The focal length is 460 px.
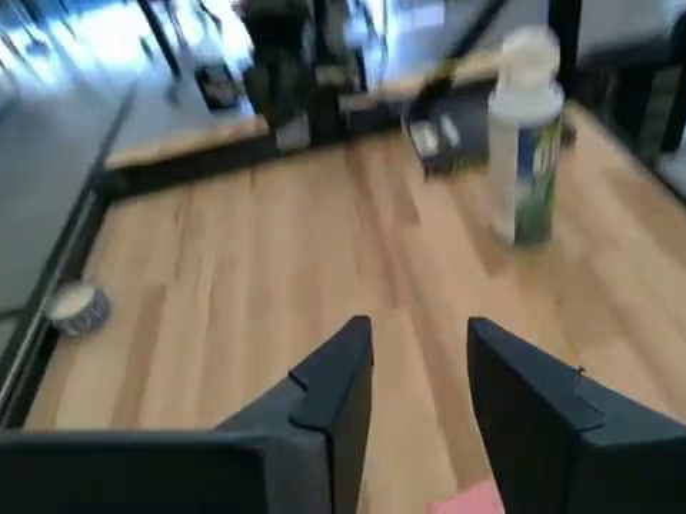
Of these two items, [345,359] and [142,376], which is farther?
[142,376]

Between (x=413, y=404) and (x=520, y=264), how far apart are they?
0.623 ft

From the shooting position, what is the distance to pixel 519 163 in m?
0.413

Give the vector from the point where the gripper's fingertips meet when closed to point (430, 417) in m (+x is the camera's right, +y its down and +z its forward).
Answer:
(0.053, 0.110, 0.262)

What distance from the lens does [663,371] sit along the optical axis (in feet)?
1.102

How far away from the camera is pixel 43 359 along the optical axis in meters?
0.543

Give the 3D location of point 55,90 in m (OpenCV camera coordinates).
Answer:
(-2.264, -1.315, 3.839)

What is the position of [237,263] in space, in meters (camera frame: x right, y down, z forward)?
(-0.129, 0.008, 0.586)

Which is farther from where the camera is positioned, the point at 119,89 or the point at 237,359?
the point at 119,89

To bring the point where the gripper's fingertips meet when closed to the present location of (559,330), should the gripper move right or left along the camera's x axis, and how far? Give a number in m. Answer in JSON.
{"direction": "right", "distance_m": 0.169}

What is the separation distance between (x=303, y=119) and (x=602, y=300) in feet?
1.763

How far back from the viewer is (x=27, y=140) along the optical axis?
10.860 feet

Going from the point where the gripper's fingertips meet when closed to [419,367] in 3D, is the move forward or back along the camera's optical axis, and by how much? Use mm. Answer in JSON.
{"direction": "forward", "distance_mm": 296}

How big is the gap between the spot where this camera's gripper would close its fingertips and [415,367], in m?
0.310

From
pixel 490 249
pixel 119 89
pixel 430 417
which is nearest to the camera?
pixel 430 417

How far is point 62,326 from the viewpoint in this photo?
545 mm

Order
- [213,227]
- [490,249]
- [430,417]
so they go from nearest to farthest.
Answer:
[430,417], [490,249], [213,227]

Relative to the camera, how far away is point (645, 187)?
1.626 feet

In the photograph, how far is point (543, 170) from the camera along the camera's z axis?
0.416 m

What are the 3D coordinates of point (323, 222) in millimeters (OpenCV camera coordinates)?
(-24, -45, 603)

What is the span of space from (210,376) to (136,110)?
3.186m

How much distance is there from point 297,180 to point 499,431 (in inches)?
24.57

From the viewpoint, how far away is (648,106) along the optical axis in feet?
2.357

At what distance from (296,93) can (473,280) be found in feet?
0.877

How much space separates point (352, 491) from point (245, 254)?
1.752 feet

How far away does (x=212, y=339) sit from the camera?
51.1 centimetres

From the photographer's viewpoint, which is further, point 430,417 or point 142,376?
point 142,376
